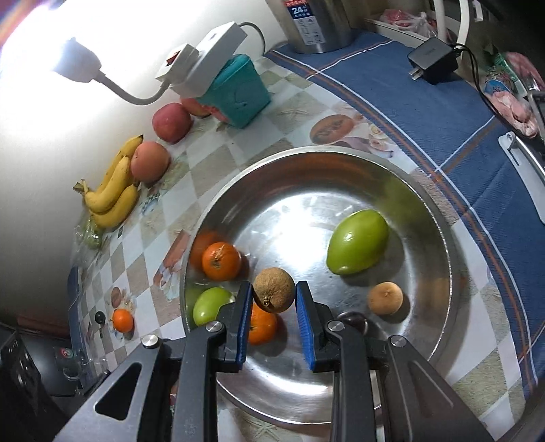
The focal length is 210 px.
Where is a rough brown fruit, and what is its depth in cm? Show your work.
Pixel: (273, 284)
Edge pixels: (274, 267), (274, 312)
Size in pixels = 312 − 267 = 45 px
Actual size ≈ 2.6 cm
Depth = focal length × actual size ÷ size in pixels = 210 × 2.6 ÷ 45 = 12.1 cm
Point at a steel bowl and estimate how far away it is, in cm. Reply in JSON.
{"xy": [281, 210], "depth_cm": 19.9}
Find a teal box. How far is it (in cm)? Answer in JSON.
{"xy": [237, 94], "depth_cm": 21.5}
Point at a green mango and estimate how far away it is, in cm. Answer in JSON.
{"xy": [358, 241], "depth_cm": 12.9}
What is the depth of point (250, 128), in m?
0.255
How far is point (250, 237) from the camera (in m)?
0.206
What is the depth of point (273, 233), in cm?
19.7
